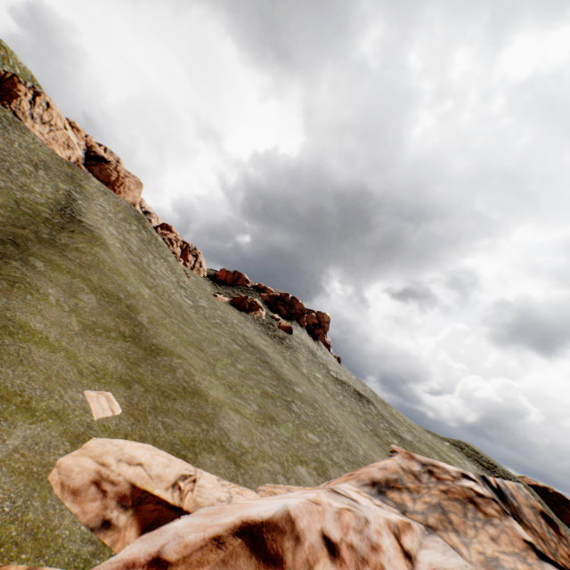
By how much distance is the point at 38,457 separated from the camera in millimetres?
6754

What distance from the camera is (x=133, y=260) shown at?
25.5m

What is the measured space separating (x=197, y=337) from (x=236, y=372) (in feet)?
13.7

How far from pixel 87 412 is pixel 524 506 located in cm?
1376

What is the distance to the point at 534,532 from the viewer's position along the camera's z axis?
312 inches

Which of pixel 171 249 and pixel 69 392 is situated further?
pixel 171 249

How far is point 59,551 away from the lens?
18.5ft

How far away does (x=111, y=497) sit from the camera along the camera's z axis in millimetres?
7023

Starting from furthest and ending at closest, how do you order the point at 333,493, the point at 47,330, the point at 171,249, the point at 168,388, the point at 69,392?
the point at 171,249
the point at 168,388
the point at 47,330
the point at 69,392
the point at 333,493

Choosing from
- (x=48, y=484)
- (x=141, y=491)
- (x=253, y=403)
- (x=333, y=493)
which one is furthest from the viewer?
(x=253, y=403)

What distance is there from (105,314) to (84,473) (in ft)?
30.5

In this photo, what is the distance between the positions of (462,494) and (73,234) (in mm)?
23830

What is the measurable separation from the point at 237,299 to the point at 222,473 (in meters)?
40.9

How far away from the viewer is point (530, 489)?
51500 mm

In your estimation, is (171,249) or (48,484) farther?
(171,249)

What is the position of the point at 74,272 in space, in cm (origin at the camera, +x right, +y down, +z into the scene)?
(-1135, -70, 1535)

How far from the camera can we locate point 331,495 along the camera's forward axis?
5.46 meters

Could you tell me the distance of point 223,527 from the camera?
354 centimetres

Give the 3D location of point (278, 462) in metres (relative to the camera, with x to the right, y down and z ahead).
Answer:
(-0.32, 8.57, 13.74)

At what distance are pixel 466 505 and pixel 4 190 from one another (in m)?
29.0

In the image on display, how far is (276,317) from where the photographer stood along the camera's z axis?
5006 cm

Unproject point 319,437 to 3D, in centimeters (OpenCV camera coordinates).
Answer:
(234, 1041, 1942)

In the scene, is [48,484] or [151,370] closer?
[48,484]
